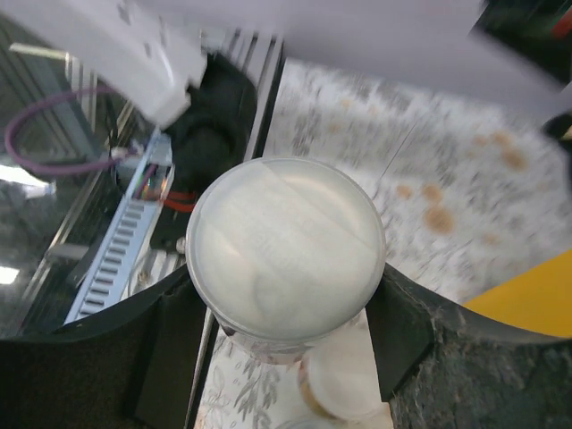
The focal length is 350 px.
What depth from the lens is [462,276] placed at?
40.1 centimetres

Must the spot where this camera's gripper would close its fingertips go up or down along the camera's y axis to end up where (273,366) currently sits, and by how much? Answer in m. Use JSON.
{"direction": "down", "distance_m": 0.119}

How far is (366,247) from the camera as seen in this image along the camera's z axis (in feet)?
0.370

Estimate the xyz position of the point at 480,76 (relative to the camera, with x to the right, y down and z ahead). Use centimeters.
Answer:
(31.4, -23.4, 56.8)

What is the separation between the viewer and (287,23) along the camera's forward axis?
550mm

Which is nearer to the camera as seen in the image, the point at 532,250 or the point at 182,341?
the point at 182,341

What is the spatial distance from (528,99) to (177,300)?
2.230 feet

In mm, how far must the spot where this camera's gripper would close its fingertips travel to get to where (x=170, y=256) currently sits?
249

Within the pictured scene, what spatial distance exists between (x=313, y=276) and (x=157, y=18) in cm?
25.7

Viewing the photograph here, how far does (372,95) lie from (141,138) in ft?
1.119

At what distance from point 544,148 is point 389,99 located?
25.1 cm

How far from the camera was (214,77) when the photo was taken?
28.9 centimetres

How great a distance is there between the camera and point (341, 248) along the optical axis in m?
0.112

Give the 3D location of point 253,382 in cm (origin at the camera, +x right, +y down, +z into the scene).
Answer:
(-3.3, 14.8, 31.6)

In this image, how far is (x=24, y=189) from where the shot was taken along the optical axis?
14.90 inches

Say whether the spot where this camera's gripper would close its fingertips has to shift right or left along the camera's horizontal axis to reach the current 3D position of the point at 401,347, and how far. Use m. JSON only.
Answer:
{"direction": "right", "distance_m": 0.032}

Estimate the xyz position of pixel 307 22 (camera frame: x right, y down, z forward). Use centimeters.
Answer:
(2.8, -30.7, 54.4)

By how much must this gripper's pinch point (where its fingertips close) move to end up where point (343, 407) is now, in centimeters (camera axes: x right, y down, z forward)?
(4.0, 11.7, 10.0)

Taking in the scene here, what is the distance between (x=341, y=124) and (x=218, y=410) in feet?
1.259

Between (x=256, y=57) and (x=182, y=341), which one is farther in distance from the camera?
(x=256, y=57)

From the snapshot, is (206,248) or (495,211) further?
(495,211)

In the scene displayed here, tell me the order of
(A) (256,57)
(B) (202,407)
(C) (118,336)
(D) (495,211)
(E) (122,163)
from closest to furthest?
(C) (118,336)
(B) (202,407)
(E) (122,163)
(D) (495,211)
(A) (256,57)

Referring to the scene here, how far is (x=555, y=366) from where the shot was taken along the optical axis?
45mm

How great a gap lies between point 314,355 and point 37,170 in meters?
0.357

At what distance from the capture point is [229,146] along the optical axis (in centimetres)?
30.5

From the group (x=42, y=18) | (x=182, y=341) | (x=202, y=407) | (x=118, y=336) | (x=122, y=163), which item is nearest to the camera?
(x=118, y=336)

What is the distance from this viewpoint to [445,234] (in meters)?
0.427
